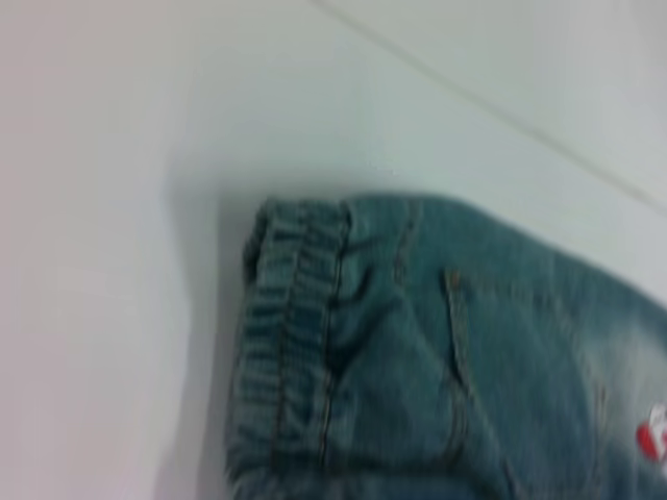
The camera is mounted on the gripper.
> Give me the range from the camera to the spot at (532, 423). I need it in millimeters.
About 323 millimeters.
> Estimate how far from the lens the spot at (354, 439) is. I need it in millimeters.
About 247 millimeters.
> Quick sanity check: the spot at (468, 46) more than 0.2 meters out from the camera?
Yes.
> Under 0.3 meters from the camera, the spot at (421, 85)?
No.
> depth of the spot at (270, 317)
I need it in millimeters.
About 243 millimeters.
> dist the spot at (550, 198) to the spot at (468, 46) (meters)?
About 0.117 meters.
